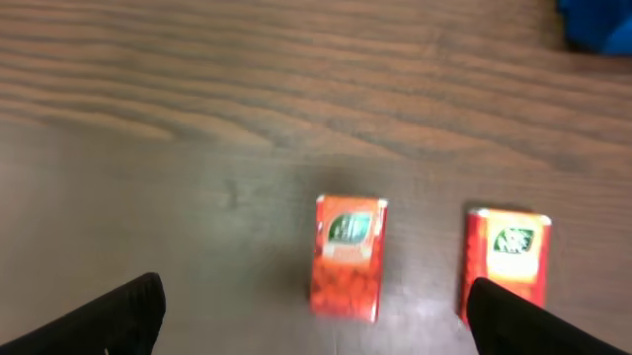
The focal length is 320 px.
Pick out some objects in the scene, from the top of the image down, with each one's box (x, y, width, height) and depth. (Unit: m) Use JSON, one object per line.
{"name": "orange tic tac box", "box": [310, 195, 77, 127], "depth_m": 0.168}
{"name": "orange tic tac box", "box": [460, 208, 91, 115], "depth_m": 0.166}

